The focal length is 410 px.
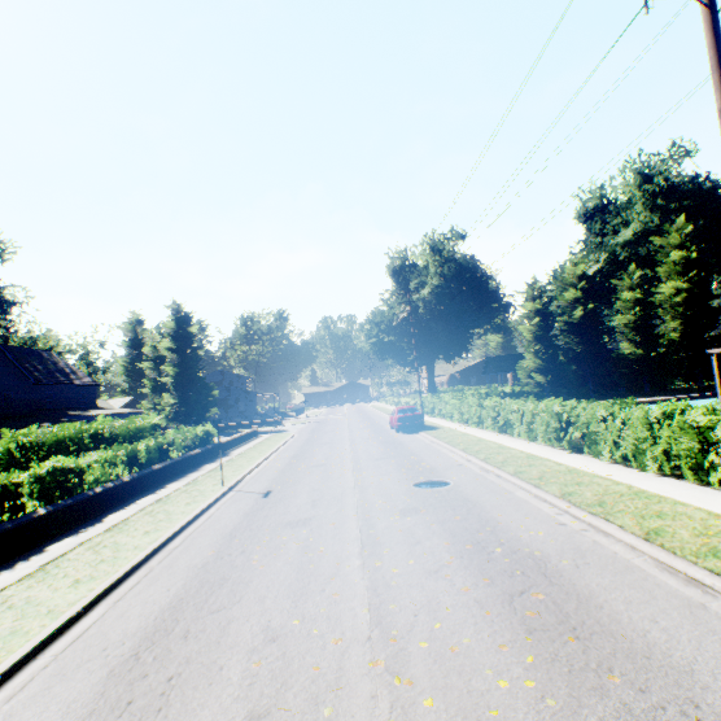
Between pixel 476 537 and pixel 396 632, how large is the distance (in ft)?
11.0

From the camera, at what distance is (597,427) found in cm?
1331

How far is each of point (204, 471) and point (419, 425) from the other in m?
13.7

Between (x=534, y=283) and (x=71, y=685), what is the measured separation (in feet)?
144

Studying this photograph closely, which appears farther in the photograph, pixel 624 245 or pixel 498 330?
pixel 498 330

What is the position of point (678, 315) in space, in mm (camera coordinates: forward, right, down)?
(41630, 30629, -4192)

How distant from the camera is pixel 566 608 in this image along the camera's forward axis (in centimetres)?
521

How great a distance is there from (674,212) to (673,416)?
55826mm

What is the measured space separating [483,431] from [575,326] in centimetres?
2374

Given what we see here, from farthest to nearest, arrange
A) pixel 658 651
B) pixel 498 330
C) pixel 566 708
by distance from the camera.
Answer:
1. pixel 498 330
2. pixel 658 651
3. pixel 566 708

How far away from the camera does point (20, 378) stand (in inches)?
1369

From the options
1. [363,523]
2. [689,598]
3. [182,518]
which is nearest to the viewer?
[689,598]

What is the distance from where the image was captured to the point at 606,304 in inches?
2139

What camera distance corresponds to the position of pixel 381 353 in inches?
2392

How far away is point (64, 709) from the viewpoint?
408 centimetres

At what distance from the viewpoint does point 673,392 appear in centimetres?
3830

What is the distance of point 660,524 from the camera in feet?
24.3

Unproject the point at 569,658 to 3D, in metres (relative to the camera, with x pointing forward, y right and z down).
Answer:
(4.29, 2.15, 3.08)

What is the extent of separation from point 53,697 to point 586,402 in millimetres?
15819

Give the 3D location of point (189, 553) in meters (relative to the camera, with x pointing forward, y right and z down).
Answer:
(8.39, -3.56, 4.03)

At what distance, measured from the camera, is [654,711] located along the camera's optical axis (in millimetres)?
3557

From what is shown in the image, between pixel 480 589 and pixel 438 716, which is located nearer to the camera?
pixel 438 716

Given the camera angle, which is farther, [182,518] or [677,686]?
[182,518]
